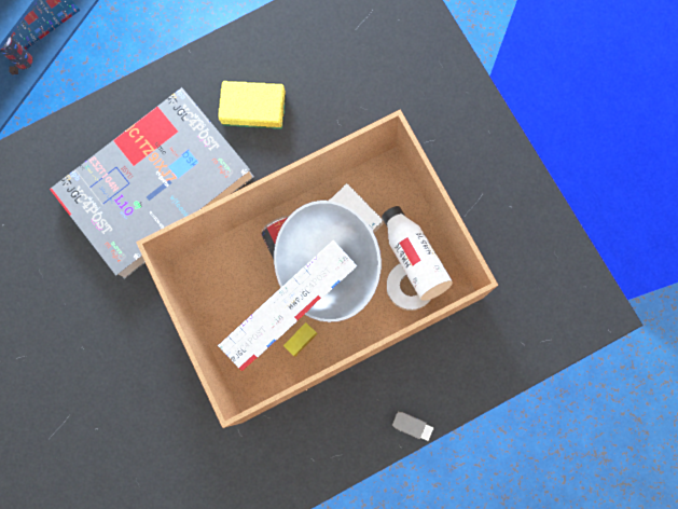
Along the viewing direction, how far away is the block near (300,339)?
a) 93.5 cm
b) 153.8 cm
a

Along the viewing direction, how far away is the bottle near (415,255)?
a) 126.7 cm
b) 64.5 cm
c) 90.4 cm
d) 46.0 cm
c

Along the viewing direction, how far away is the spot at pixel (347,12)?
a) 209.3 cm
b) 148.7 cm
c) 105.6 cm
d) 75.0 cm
c

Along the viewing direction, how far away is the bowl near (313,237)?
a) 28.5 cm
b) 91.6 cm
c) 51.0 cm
b

